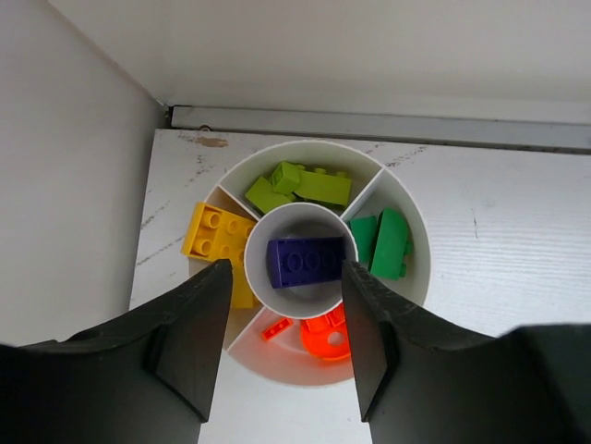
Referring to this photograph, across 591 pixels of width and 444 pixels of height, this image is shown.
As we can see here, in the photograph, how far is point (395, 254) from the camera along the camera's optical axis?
24.5 centimetres

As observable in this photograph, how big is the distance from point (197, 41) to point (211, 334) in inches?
8.51

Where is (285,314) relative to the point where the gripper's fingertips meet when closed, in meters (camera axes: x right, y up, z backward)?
(-0.001, -0.030, -0.041)

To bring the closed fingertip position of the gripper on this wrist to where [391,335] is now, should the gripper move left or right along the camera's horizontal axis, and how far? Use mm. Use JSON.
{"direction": "right", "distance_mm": 24}

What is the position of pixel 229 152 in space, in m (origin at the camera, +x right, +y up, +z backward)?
(-0.063, 0.068, -0.330)

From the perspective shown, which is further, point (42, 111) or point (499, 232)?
point (499, 232)

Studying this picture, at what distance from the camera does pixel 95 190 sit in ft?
0.947

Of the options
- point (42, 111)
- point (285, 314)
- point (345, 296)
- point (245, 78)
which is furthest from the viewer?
point (245, 78)

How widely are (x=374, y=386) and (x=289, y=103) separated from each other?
29.3 centimetres

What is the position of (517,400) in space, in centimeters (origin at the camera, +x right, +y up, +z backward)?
(2.1, -1.7, -3.5)

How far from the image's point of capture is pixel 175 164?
33.5cm

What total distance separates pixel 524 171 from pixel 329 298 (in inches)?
8.36

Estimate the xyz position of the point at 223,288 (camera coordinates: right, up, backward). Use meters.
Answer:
(-0.028, -0.022, -0.133)

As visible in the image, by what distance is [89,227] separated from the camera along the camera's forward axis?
285 millimetres

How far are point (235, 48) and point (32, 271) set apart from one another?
0.669 feet

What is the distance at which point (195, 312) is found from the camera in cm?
9.8

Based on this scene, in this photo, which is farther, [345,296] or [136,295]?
[136,295]

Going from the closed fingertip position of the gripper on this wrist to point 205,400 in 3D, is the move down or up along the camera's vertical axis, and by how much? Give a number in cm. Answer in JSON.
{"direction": "down", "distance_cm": 3.6}

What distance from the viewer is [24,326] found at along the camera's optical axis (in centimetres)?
23.3

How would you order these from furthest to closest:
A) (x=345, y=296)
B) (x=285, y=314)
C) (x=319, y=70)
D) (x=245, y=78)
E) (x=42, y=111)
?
1. (x=245, y=78)
2. (x=319, y=70)
3. (x=42, y=111)
4. (x=285, y=314)
5. (x=345, y=296)

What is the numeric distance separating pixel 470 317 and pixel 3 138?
0.343 m

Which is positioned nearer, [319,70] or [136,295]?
[319,70]

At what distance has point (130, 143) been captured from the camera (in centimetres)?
32.8

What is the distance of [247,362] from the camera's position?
221mm

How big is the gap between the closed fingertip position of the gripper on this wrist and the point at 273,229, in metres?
0.066

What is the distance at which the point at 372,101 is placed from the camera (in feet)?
1.049
